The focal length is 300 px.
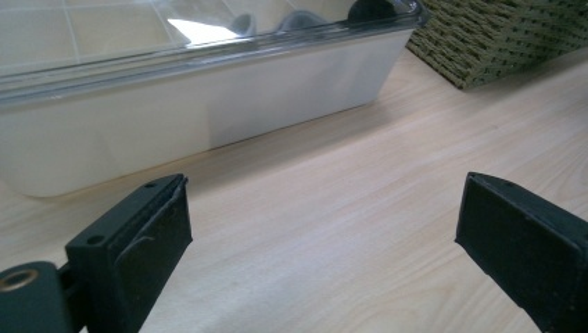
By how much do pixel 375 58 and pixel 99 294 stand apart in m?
0.218

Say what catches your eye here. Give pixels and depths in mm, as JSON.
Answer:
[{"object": "box", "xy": [172, 97], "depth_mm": 159}]

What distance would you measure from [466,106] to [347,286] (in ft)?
0.766

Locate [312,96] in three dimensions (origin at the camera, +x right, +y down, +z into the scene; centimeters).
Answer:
(1.3, -5.2, 22.1)

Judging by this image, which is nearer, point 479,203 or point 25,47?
point 479,203

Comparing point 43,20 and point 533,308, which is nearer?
point 533,308

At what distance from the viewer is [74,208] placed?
0.171 m

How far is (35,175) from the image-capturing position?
156 mm

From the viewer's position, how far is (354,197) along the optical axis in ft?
0.684

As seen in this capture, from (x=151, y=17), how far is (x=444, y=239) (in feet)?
0.908

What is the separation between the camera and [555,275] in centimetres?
6.3

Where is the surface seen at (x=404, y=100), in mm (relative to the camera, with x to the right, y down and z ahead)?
(106, -64, 290)

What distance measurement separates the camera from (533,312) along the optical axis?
2.68 inches

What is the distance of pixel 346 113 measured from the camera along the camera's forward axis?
0.260 m

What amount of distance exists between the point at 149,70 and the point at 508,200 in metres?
0.150

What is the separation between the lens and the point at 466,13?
28.8 cm

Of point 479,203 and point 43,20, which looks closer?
point 479,203

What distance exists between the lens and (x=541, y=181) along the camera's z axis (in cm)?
25.2
